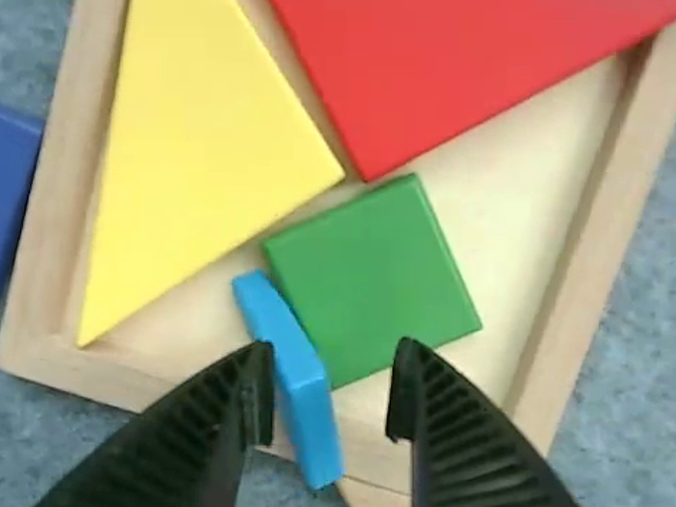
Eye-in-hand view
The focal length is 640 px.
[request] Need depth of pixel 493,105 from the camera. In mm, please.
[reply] roughly 126 millimeters
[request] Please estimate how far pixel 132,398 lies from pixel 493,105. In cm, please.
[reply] roughly 9.7 centimeters
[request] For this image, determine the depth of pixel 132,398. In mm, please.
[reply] roughly 139 millimeters
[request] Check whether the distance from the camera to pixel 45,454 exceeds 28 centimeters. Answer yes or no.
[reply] no
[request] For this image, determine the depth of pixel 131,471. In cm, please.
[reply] roughly 8.8 centimeters
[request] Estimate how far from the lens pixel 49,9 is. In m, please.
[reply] roughly 0.134 meters
